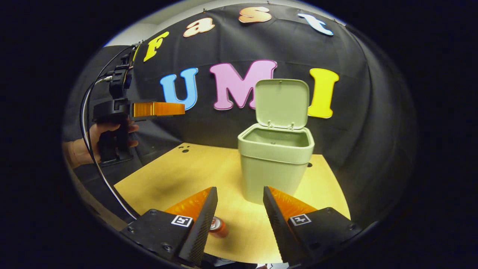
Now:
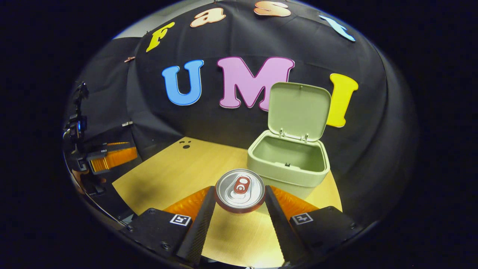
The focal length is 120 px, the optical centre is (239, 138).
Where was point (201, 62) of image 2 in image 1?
[196, 69]
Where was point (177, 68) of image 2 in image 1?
[174, 76]
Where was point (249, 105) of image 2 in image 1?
[240, 105]
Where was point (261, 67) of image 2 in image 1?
[248, 70]
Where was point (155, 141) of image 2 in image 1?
[155, 148]
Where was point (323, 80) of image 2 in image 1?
[304, 75]
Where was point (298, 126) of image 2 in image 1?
[283, 116]
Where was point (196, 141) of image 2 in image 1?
[195, 145]
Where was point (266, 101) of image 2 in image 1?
[255, 99]
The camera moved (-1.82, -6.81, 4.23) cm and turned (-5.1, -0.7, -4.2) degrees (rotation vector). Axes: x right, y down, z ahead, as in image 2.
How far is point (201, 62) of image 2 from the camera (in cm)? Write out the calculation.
Match in image 1: (196, 69)
Lens distortion: too large to triangulate
Depth by eye ≈ 46.3 cm
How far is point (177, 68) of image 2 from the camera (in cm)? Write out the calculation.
Match in image 1: (174, 76)
Lens distortion: too large to triangulate
Depth by eye ≈ 48.9 cm
